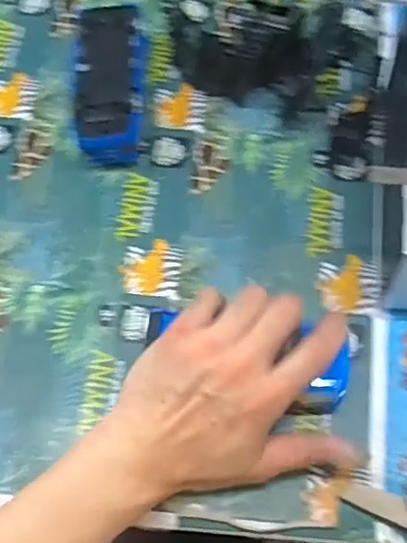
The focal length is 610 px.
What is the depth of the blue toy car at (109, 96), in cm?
47.0
